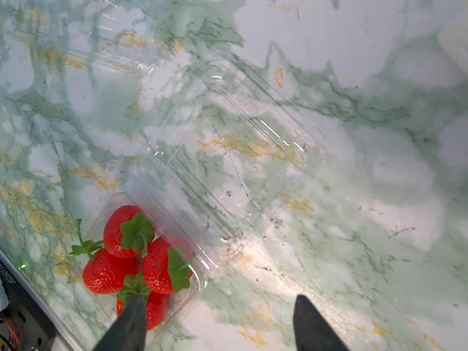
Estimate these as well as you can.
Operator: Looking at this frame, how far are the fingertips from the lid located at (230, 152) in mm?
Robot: 115
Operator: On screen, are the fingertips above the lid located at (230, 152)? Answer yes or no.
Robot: No.
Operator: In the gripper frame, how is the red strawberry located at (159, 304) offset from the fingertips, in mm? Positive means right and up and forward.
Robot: [-43, -104, 79]
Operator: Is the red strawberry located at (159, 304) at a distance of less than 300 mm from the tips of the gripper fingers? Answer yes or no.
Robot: Yes.
